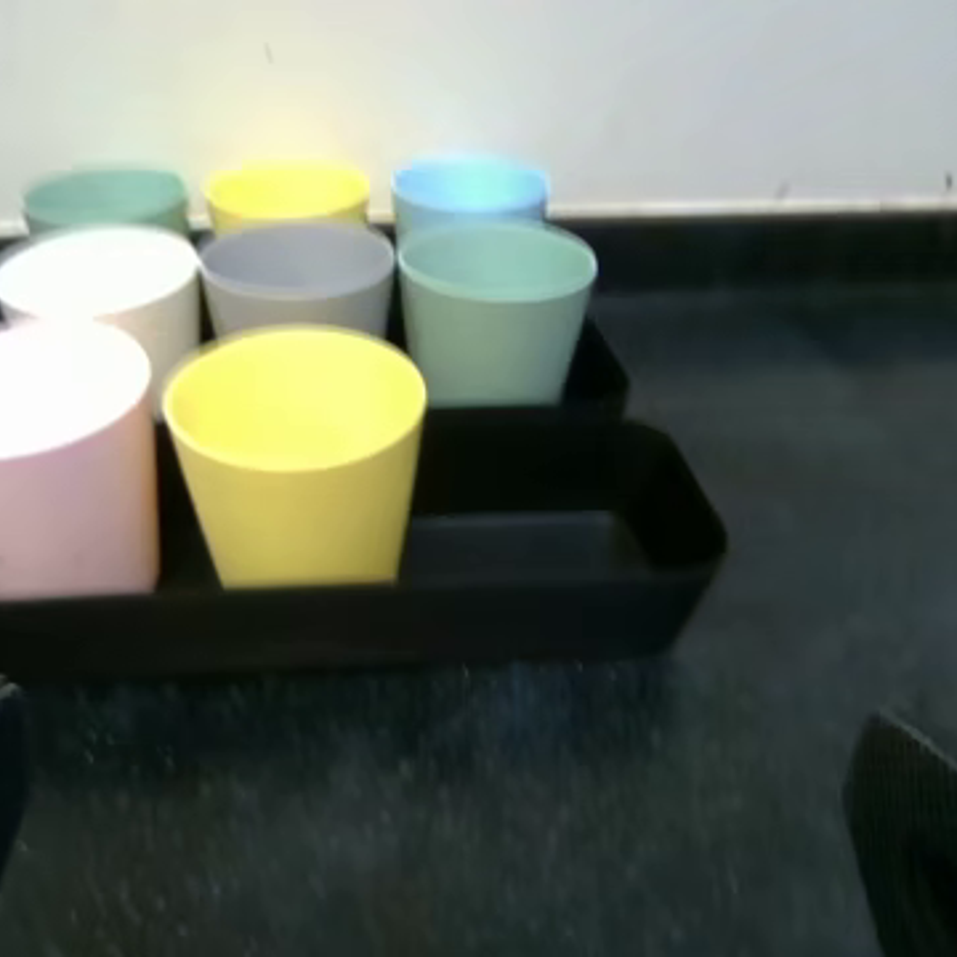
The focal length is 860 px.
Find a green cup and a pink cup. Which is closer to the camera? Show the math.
Green cup: at (498, 336), depth ≈ 31.4 cm
Pink cup: at (14, 410), depth ≈ 28.0 cm
Depths: 28.0 < 31.4
Closer: pink cup
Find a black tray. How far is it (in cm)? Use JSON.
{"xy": [567, 532], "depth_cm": 33.6}
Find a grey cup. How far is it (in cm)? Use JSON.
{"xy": [291, 269], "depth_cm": 35.7}
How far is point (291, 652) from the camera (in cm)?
27.1
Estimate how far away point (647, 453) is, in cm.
31.5
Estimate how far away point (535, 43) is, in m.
0.430
